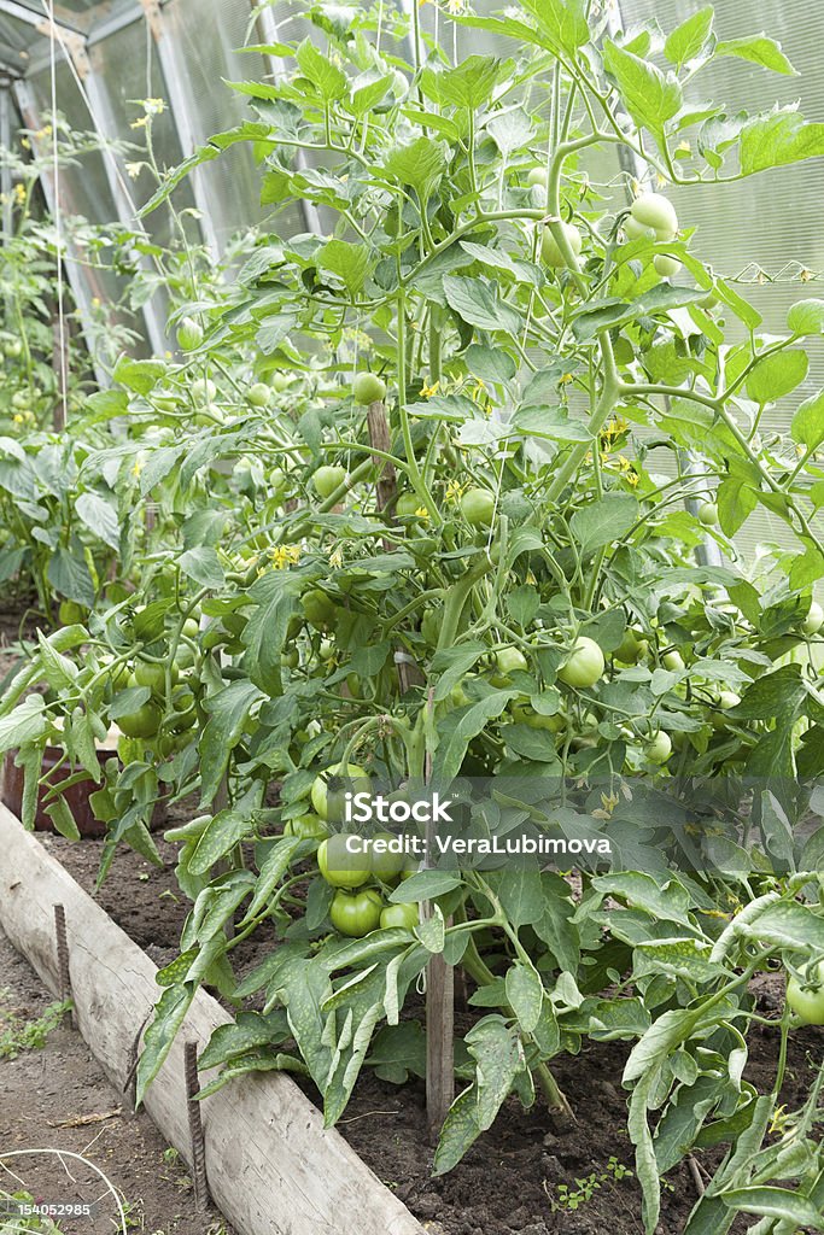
Depth to the rusty rebar stake @ (196, 1128), please.
It's roughly 8.0 feet from the lens.
distance from camera to the wooden stake @ (439, 1013)?
7.5 feet or so.
What distance is the point at (270, 625) from the camera at?
Around 7.3 feet.
How far is the point at (123, 639) to the rusty rebar stake @ (196, 1128)?
I get 2.2 feet.
Estimate the camera's range to the point at (345, 818).
About 7.3 feet.
From this vantage point, how far off is the point at (823, 13)?
Roughly 8.8 feet.
